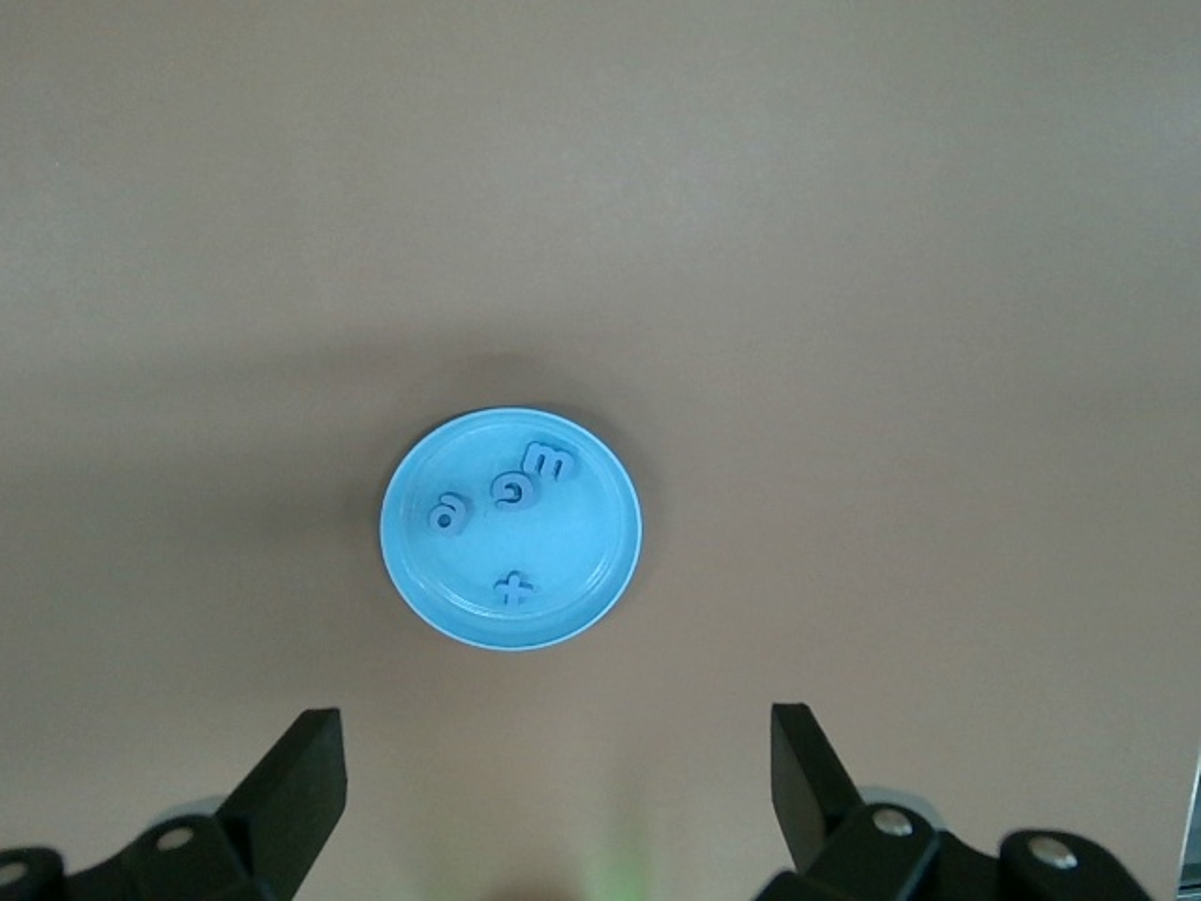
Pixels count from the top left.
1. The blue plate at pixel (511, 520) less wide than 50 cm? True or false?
true
